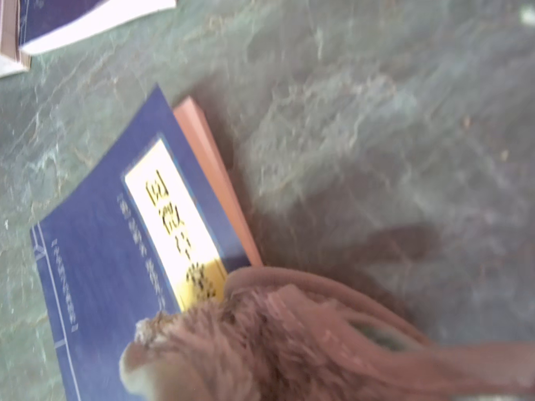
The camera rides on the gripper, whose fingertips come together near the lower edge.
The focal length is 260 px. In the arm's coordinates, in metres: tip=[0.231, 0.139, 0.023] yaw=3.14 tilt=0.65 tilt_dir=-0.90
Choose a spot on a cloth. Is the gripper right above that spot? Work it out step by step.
Cloth: at (284, 367)
Where the gripper would land: (270, 361)
Error right in the image ≈ 0.020 m
Error up in the image ≈ 0.017 m (measured in the arm's xy plane; from this camera angle, the point appears below the landing spot)
Image right, in the arm's axes = (cos(yaw), sin(yaw)) = (cos(3.14), sin(3.14)) = (-1.000, 0.002)
Image up, in the arm's axes = (-sin(yaw), cos(yaw)) = (-0.002, -1.000)
Move = error right × image right + error up × image up = 0.020 × (-1.000, 0.002) + 0.017 × (-0.002, -1.000) = (-0.020, -0.017) m
Target = tip + move = (0.231, 0.139) + (-0.020, -0.017) = (0.211, 0.122) m
Distance to move = √((-0.020)² + (-0.017)²) = 0.026 m
Lined up (within 0.02 m)? 0.026 ≥ 0.02, so no
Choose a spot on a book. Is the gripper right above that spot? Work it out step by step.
Book: at (106, 261)
Where the gripper would land: (270, 361)
Error right in the image ≈ -0.088 m
Error up in the image ≈ 0.037 m
Image right, in the arm's axes = (cos(yaw), sin(yaw)) = (cos(3.14), sin(3.14)) = (-1.000, 0.002)
Image up, in the arm's axes = (-sin(yaw), cos(yaw)) = (-0.002, -1.000)
Move = error right × image right + error up × image up = -0.088 × (-1.000, 0.002) + 0.037 × (-0.002, -1.000) = (0.088, -0.037) m
Target = tip + move = (0.231, 0.139) + (0.088, -0.037) = (0.319, 0.102) m
Distance to move = √(0.088² + (-0.037)²) = 0.095 m
Lined up (within 0.02 m)? 0.095 ≥ 0.02, so no
